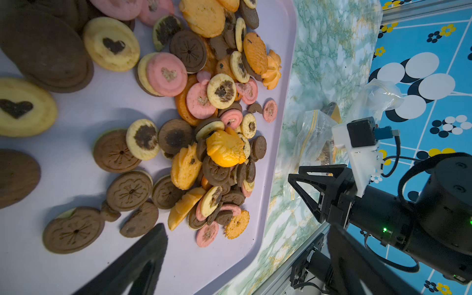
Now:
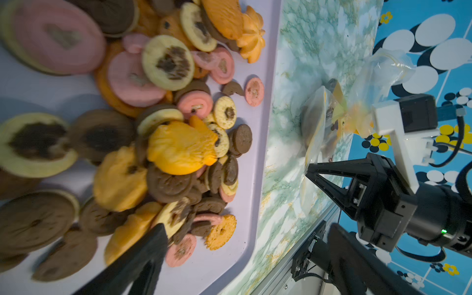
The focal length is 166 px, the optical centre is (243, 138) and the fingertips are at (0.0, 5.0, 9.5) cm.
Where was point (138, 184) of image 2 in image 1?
[193, 172]
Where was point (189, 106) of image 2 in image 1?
[227, 120]
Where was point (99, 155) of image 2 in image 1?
[172, 149]
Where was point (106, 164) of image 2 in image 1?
[181, 155]
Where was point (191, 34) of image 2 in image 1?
[236, 71]
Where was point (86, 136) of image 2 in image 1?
[167, 136]
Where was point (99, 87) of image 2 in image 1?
[178, 105]
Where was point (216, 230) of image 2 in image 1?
[234, 221]
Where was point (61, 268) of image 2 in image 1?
[136, 229]
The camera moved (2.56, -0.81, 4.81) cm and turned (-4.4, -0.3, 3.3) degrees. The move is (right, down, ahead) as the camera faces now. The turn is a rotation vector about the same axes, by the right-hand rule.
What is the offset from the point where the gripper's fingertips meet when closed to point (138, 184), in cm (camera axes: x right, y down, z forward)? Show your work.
Same point in image 1: (193, 172)
Lens distortion: small
Without the rotation = (193, 172) rotated by (4.4, 0.3, -3.3) degrees = (196, 162)
Parallax in x = 196 - 138 = 58 px
Pixels from centre = 196 - 243 = -47 px
Depth = (focal length * move right - pixels from centre * move ahead) / parallax = (166 * 2.56 - (-47) * 4.81) / 58 = (424.96 - (-226.07)) / 58 = 651.03 / 58 = 11.2 cm
Right of the camera: about -7.1 cm
Down from the camera: about 2.9 cm
From the fingertips = (right, down, depth) - fingertips = (-7.1, 2.9, 11.2) - (0.0, 5.0, 9.5) = (-7.1, -2.1, 1.7) cm
Between the fingers? no
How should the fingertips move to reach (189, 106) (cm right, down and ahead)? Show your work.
Same point in image 1: (227, 120)
Lens distortion: small
Without the rotation = (227, 120) rotated by (4.4, 0.3, -3.3) degrees = (226, 108)
Parallax in x = 226 - 189 = 37 px
Pixels from centre = 226 - 243 = -17 px
Depth = (focal length * move right - pixels from centre * move ahead) / parallax = (166 * 2.56 - (-17) * 4.81) / 37 = (424.96 - (-81.77)) / 37 = 506.73 / 37 = 13.7 cm
Right of the camera: about -4.4 cm
Down from the camera: about -2.5 cm
From the fingertips = (right, down, depth) - fingertips = (-4.4, -2.5, 13.7) - (0.0, 5.0, 9.5) = (-4.4, -7.5, 4.2) cm
Between the fingers? no
